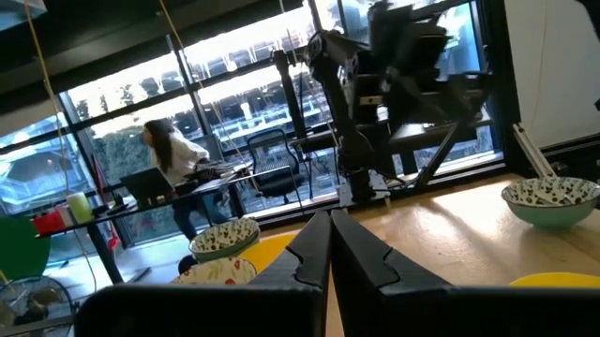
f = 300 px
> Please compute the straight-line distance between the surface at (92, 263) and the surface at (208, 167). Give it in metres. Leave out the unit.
1.96
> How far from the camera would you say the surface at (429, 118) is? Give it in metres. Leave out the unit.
0.37
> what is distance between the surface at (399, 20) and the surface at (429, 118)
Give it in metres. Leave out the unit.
0.17
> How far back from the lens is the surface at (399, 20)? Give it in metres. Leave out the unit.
0.43
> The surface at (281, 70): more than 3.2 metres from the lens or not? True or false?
false
